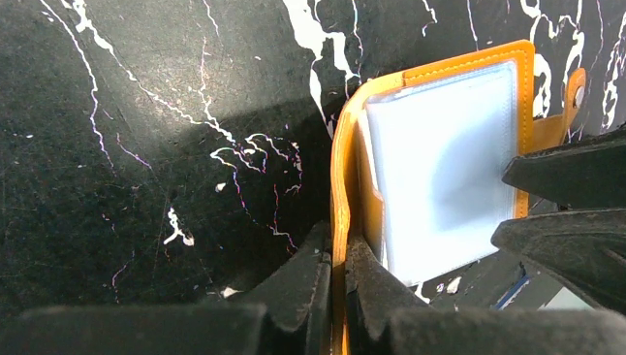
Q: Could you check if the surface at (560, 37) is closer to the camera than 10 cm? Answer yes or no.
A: No.
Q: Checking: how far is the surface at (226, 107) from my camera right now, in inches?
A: Roughly 5.4 in.
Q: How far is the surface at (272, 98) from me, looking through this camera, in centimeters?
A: Roughly 14.5 cm.
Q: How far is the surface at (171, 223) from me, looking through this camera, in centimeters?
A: Roughly 13.9 cm.
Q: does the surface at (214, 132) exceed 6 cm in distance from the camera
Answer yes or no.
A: Yes.
